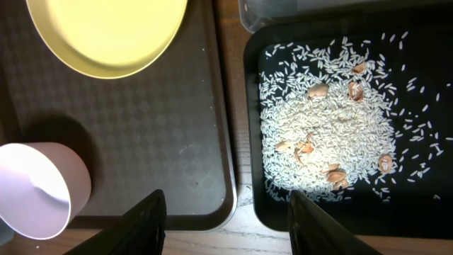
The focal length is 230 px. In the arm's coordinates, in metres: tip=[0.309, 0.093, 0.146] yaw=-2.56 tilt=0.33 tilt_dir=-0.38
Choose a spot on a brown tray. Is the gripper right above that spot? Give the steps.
Brown tray: pixel (163, 127)
Spot straight below the gripper: (252, 137)
Error right in the image: about -0.101 m
Error up in the image: about 0.004 m
Image right, in the arm's axes = (cos(yaw), sin(yaw)) = (cos(-2.56), sin(-2.56)) = (-0.836, -0.549)
Image up, in the arm's axes = (-sin(yaw), cos(yaw)) = (0.549, -0.836)
Move = error right * image right + error up * image up = -0.101 * (-0.836, -0.549) + 0.004 * (0.549, -0.836) = (0.087, 0.052) m
Target = tip + move = (0.309, 0.093) + (0.087, 0.052) = (0.396, 0.145) m
Distance to move = sqrt(0.087^2 + 0.052^2) = 0.101 m
Lined up (within 0.02 m)? 0.101 >= 0.02, so no
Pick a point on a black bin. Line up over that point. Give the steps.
Black bin: pixel (425, 206)
Spot straight below the gripper: (252, 137)
Error right in the image: about 0.170 m
Error up in the image: about -0.064 m
Image right, in the arm's axes = (cos(yaw), sin(yaw)) = (cos(-2.56), sin(-2.56)) = (-0.836, -0.549)
Image up, in the arm's axes = (-sin(yaw), cos(yaw)) = (0.549, -0.836)
Move = error right * image right + error up * image up = 0.170 * (-0.836, -0.549) + (-0.064) * (0.549, -0.836) = (-0.177, -0.040) m
Target = tip + move = (0.309, 0.093) + (-0.177, -0.040) = (0.132, 0.053) m
Distance to move = sqrt((-0.177)^2 + (-0.040)^2) = 0.181 m
Lined up already (within 0.02 m)? 0.181 >= 0.02, so no
